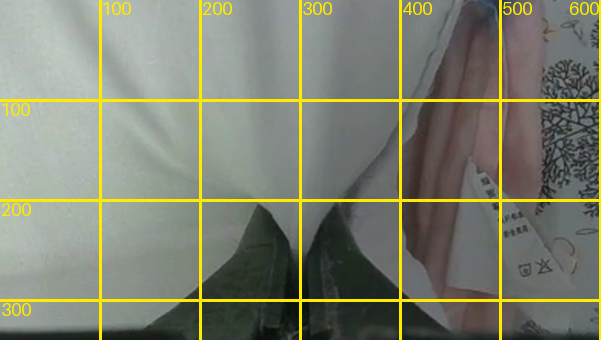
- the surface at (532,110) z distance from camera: 20 cm
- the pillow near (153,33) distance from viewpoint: 14 cm
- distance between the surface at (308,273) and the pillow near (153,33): 7 cm
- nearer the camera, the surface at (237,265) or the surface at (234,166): The surface at (237,265)
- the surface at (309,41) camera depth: 14 cm
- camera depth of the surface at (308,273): 10 cm
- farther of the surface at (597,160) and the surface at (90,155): The surface at (597,160)
